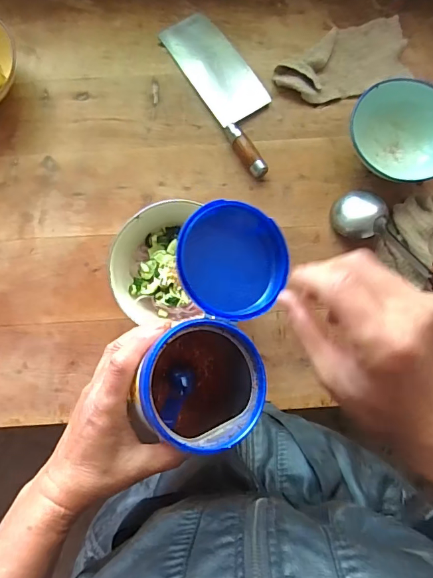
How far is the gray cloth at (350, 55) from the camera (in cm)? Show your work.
Opposite edges: (272, 78), (404, 49)
Actual size: about 25.3 cm
Size in pixels = sqrt((404 - 272)^2 + (78 - 49)^2) = 135 px
Focal length: about 420 px
Distance = focal length * actual size / size in pixels = 420 * 25.3 / 135 = 78.7 cm
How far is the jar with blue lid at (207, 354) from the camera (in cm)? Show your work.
Opposite edges: (249, 204), (185, 452)
Actual size: about 23.2 cm
Size in pixels = sqrt((249 - 185)^2 + (452 - 204)^2) = 256 px
Distance = focal length * actual size / size in pixels = 420 * 23.2 / 256 = 38.1 cm
